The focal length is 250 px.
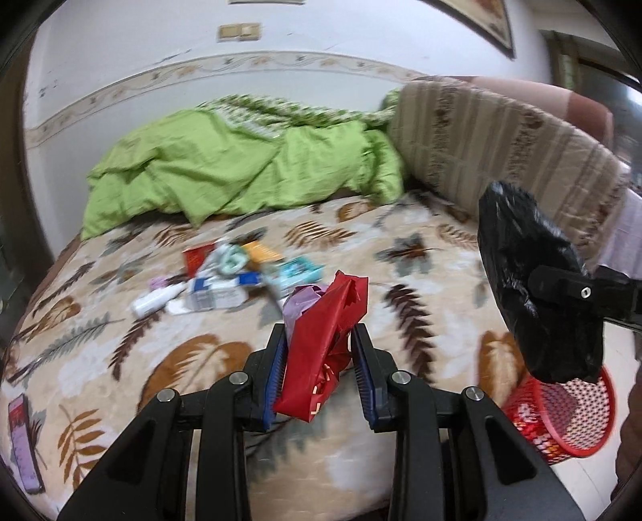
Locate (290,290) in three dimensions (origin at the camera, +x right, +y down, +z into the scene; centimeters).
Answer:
(-4.1, 3.3, 34.2)

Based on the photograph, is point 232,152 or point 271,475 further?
point 232,152

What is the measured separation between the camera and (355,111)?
78.3cm

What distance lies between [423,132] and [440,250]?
16.20 inches

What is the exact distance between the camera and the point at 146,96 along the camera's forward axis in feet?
1.955

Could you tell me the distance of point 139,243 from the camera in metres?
0.494

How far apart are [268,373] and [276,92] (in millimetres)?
1052

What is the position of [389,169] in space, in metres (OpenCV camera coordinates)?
(0.212, -0.301, 0.699)

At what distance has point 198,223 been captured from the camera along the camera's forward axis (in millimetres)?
569

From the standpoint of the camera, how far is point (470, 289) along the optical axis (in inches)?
14.01

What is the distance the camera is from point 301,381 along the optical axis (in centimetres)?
8.1

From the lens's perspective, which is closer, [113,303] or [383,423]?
[383,423]

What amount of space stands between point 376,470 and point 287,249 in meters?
0.410

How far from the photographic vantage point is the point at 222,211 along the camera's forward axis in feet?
2.016

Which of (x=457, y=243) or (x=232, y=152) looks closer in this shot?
(x=457, y=243)

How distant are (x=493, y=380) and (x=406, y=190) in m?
0.690

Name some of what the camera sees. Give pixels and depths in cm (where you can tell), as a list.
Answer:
- leaf-patterned bed (421, 281): 38.5 cm
- red mesh basket (570, 417)
- green duvet (241, 176): 60.4 cm
- crumpled red wrapper (325, 345)

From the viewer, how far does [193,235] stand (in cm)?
53.5
